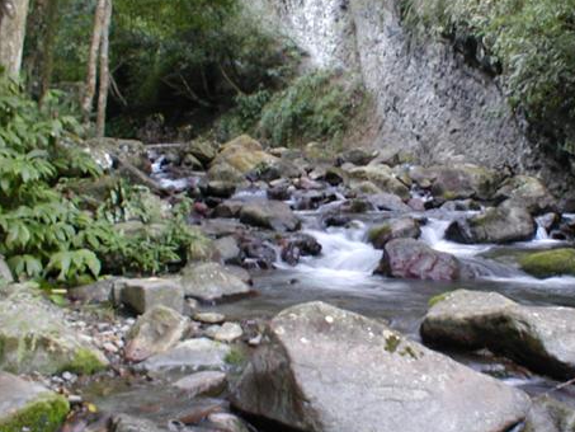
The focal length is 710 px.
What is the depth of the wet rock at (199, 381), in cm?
394.3
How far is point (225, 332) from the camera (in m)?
4.84
